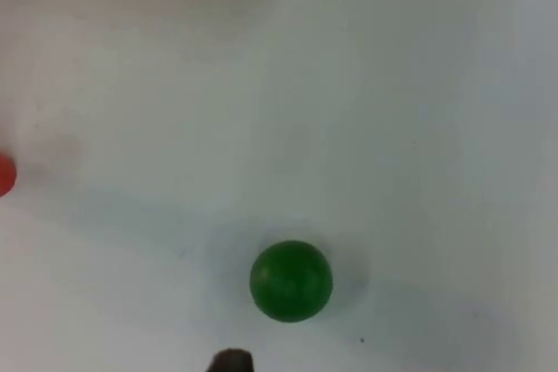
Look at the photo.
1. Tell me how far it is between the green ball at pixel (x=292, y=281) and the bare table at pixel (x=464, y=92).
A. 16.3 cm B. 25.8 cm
A
